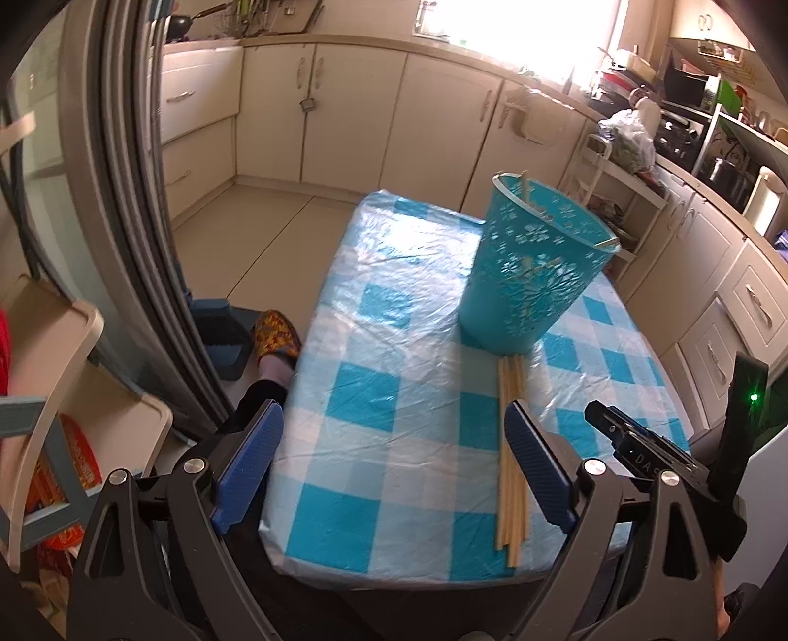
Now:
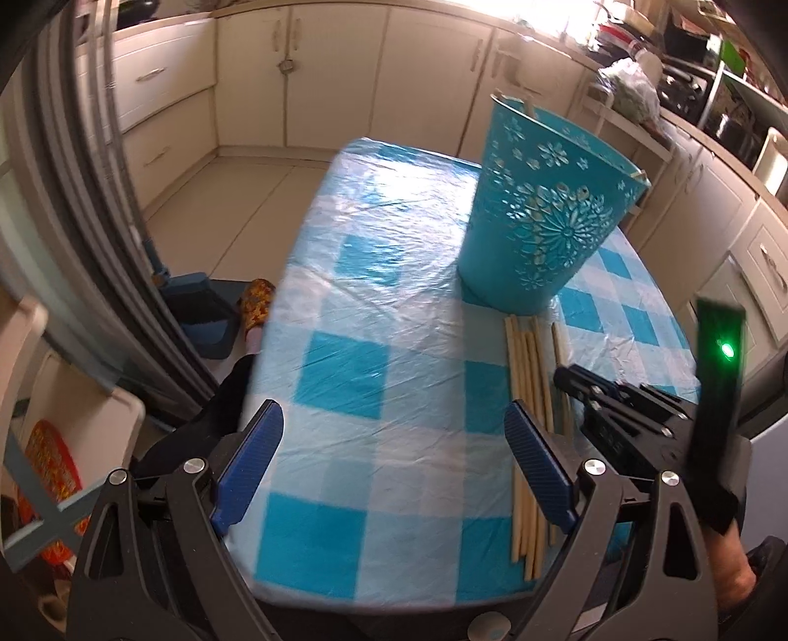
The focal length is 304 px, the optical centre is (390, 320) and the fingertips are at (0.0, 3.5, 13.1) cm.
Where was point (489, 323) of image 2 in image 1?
[483, 363]
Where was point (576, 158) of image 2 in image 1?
[554, 235]
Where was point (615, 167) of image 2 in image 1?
[583, 242]
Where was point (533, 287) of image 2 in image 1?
[517, 334]
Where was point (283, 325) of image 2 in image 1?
[316, 355]
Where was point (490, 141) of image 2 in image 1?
[489, 218]
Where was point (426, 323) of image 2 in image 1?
[430, 360]
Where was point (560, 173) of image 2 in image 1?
[540, 247]
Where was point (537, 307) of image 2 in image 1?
[522, 350]
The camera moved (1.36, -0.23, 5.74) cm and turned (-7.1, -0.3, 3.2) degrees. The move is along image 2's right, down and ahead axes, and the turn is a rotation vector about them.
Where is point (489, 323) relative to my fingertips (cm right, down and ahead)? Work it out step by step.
In image 1: (483, 363)
Lens distortion: small
Without the rotation = (483, 363) rotated by (7.1, 0.3, -3.2) degrees = (485, 320)
Shift in x = 485 - 489 = -4 px, too small to triangulate
Estimated depth ≈ 24.5 cm
Right of the camera ≈ 8.3 cm
Down from the camera ≈ 0.3 cm
Offset = (right, down, depth) - fingertips = (8.3, 0.3, 24.5) - (0.0, 3.5, 13.1) = (8.3, -3.2, 11.4) cm
Between the fingers? no
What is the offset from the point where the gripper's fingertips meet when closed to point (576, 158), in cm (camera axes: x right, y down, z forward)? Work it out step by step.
In image 1: (554, 235)
Lens distortion: too large to triangulate
Estimated depth ≈ 13.1 cm
Right of the camera ≈ 10.6 cm
Down from the camera ≈ -9.3 cm
Offset = (right, down, depth) - fingertips = (10.6, -9.3, 13.1) - (0.0, 3.5, 13.1) = (10.6, -12.8, 0.0) cm
Between the fingers? no
